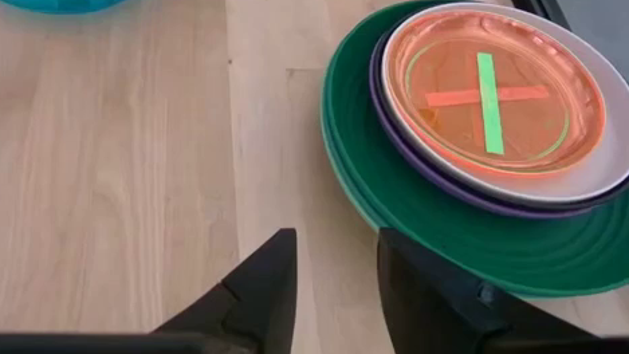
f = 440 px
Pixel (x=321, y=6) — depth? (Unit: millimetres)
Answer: 409 millimetres
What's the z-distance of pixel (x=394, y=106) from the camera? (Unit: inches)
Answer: 11.4 inches
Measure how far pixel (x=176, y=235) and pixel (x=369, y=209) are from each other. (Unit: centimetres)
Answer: 12.6 centimetres
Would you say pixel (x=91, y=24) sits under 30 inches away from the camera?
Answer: Yes
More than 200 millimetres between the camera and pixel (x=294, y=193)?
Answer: Yes
